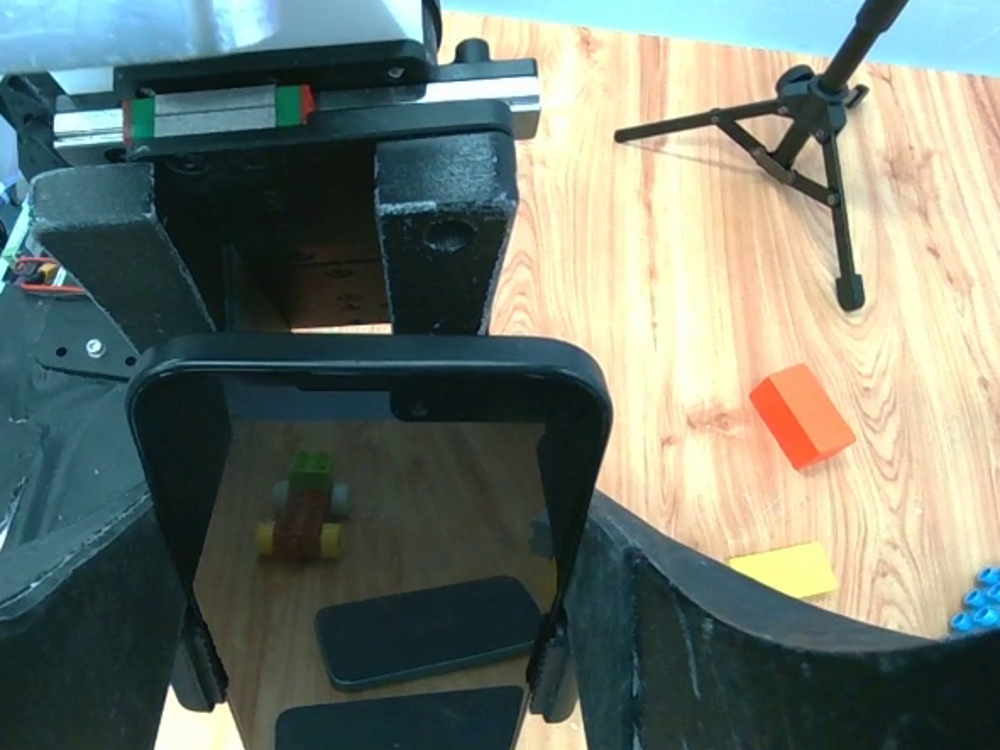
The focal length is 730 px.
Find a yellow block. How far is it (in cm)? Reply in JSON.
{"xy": [794, 568], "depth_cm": 36.6}
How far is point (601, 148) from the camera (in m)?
0.50
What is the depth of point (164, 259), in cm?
11.6
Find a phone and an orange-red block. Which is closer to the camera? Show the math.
Phone: pixel (361, 457), depth ≈ 11.2 cm
Orange-red block: pixel (794, 405), depth ≈ 39.1 cm
Comparison: 11.2 < 39.1
Answer: phone
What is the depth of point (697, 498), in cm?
39.3
